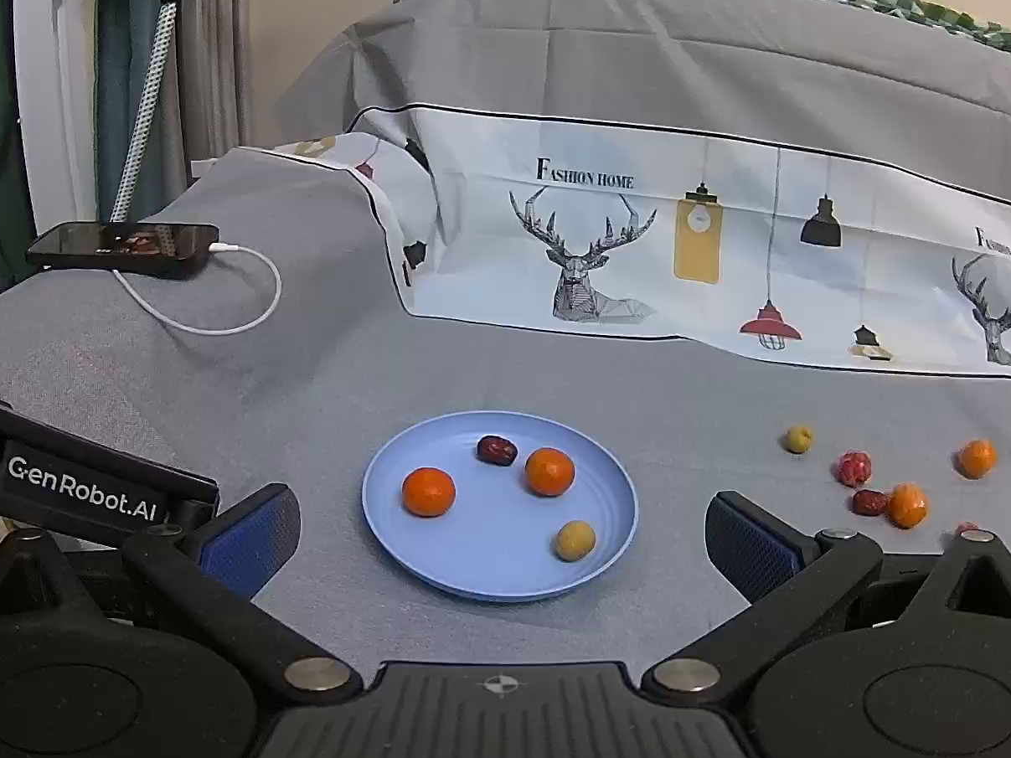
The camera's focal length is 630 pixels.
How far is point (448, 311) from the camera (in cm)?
75.3
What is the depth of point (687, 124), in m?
0.757
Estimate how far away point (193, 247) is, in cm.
43.7
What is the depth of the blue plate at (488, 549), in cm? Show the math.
Physical size ≈ 19.9 cm
Opposite edges: (363, 506), (637, 506)
Size in pixels = 637 - 363 = 274 px
Distance = focal length × physical size / size in pixels = 630 × 19.9 / 274 = 45.8 cm
